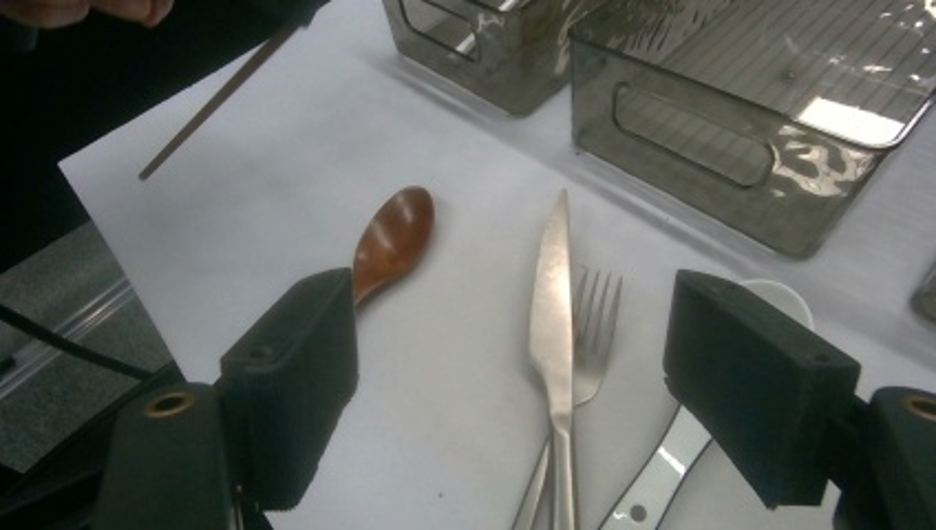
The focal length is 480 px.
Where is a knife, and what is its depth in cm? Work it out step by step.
Pixel: (550, 314)
Endpoints: (533, 360), (572, 359)
Size in the image = sqrt((572 - 533)^2 + (360 - 359)^2) = 39 px
Actual size: about 1.8 cm
Depth = focal length * actual size / size in the image = 480 * 1.8 / 39 = 22.2 cm
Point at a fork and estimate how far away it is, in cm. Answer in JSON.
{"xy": [592, 316], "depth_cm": 24.3}
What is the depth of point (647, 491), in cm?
19.4
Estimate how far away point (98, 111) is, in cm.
102.8
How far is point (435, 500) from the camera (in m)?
0.21
